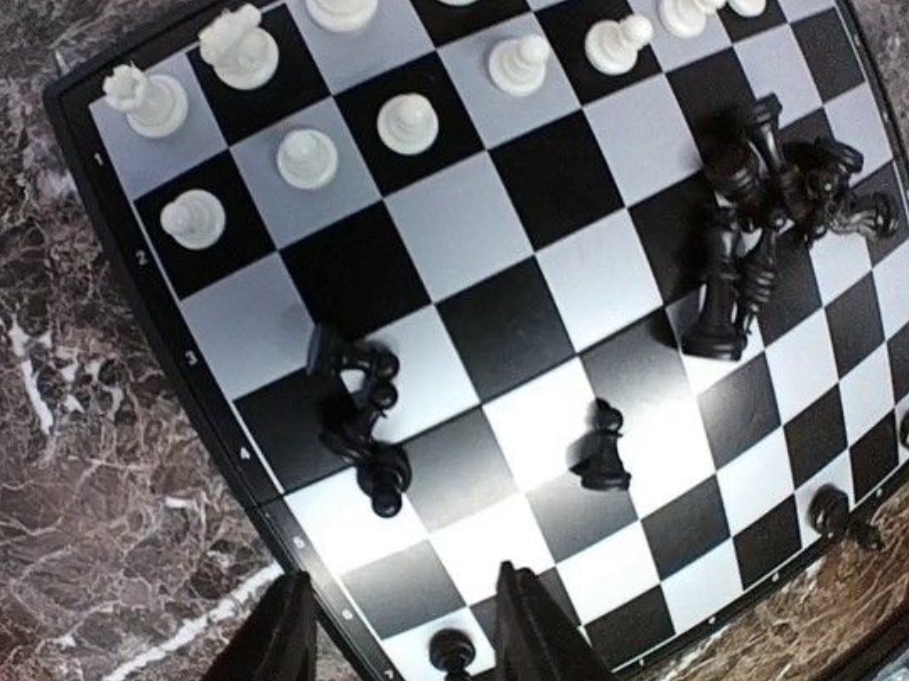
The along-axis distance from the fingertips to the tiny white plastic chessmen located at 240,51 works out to 0.081 m.
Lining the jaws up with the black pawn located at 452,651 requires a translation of 0.017 m right and 0.089 m down.
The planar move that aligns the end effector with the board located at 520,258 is 0.033 m right and 0.031 m up.
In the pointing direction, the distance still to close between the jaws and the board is 0.085 m.
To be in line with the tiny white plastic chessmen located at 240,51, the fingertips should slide 0.040 m left.
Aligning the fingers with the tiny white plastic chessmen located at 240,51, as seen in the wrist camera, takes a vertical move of 0.087 m up.
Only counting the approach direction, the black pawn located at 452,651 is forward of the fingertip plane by 0.040 m.
